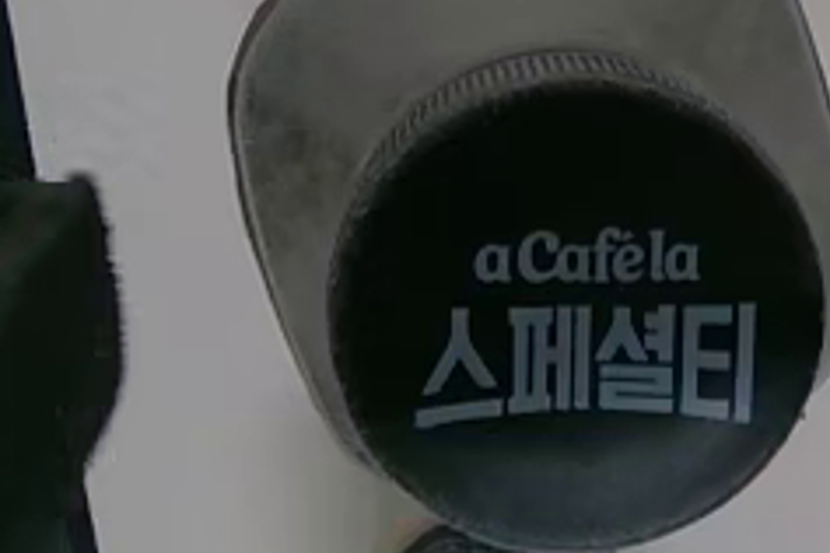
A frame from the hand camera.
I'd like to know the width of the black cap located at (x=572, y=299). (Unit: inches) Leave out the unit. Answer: 1.6
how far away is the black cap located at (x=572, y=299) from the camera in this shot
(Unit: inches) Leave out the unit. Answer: 4.2
